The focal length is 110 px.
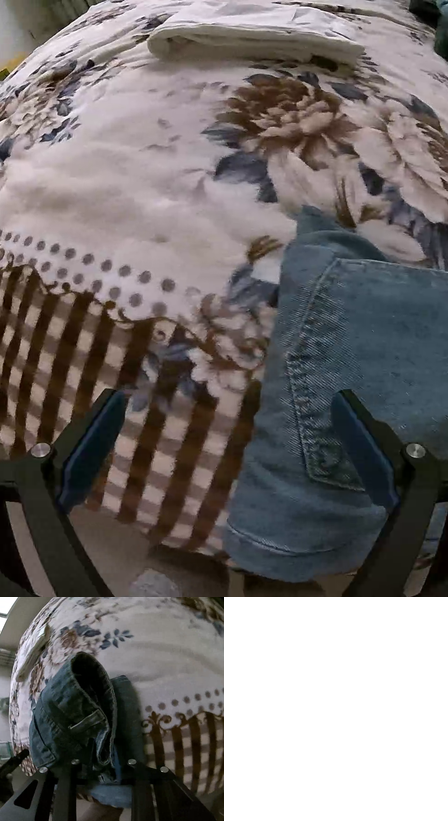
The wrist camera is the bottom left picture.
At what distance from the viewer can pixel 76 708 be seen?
97 mm

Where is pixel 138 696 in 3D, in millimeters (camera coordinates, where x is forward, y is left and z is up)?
(122, -31, 15)

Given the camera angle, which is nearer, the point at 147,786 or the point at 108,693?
the point at 147,786

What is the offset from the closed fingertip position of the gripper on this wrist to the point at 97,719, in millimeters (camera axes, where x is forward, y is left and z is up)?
(-28, 5, 32)

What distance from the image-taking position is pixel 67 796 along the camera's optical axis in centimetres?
4.0

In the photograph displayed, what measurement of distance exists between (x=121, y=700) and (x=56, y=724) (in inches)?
3.05

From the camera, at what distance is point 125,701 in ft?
0.395

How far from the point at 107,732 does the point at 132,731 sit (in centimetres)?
3.2

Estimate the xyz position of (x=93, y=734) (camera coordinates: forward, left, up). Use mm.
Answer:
(106, 19, -26)

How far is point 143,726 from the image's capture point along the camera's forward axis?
0.385 ft

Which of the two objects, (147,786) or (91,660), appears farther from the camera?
(91,660)

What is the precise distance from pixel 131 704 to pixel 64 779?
3.90 inches

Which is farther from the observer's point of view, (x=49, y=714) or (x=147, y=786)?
(x=49, y=714)

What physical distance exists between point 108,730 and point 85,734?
26mm

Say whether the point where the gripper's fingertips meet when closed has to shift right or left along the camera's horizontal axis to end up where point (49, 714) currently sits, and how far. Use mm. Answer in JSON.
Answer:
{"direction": "left", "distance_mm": 61}

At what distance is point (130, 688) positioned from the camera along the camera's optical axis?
12.3 centimetres

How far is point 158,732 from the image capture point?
109 mm

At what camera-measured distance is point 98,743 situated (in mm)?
100

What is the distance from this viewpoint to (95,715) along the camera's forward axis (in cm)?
9.8

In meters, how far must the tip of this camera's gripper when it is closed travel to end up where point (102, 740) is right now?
0.030

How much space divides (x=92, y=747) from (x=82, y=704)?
0.133 ft

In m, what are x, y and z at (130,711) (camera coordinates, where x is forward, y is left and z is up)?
(0.118, -0.021, -0.003)

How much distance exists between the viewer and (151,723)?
0.372 ft

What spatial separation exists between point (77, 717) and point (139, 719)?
2.66 inches
